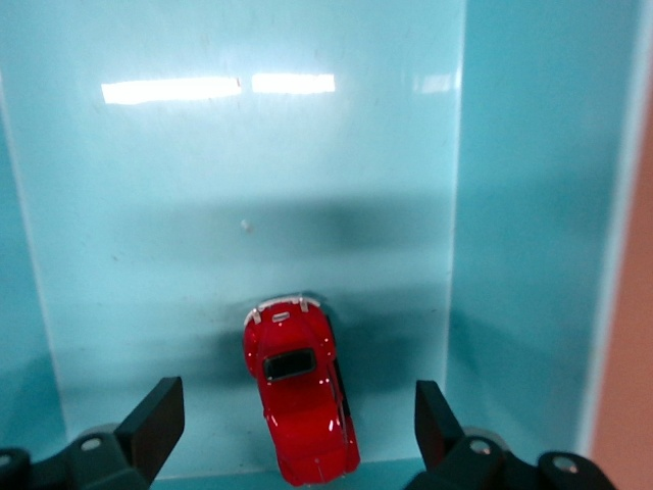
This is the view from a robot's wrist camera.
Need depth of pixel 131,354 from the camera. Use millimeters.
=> Estimated at 214mm.
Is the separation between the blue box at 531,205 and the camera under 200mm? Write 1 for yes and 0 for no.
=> 1
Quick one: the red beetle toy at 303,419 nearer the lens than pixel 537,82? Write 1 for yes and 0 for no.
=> 0
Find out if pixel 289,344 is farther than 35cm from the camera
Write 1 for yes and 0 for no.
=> 0
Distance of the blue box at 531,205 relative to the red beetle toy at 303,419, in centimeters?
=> Just about 14.0cm.
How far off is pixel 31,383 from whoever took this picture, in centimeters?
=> About 19.5cm.
